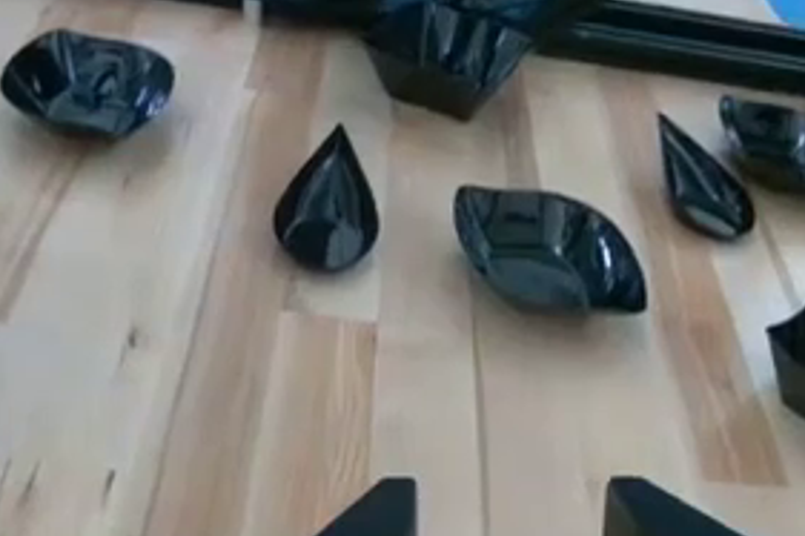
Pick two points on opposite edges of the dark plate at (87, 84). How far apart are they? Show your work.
Physical size ≈ 8.2 cm
Opposite edges: (3, 69), (166, 101)
Size in pixels = √((166 − 3)² + (101 − 69)²) = 166 px
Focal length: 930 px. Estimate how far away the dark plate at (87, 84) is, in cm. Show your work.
Distance from the camera = focal length × physical size / size in pixels = 930 × 8.2 / 166 = 45.9 cm
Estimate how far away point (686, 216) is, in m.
0.523
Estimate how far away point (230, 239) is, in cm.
44.6
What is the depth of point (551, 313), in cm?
44.5
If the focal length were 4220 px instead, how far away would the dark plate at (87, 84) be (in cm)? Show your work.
Distance from the camera = focal length × physical size / size in pixels = 4220 × 8.2 / 166 = 208.5 cm
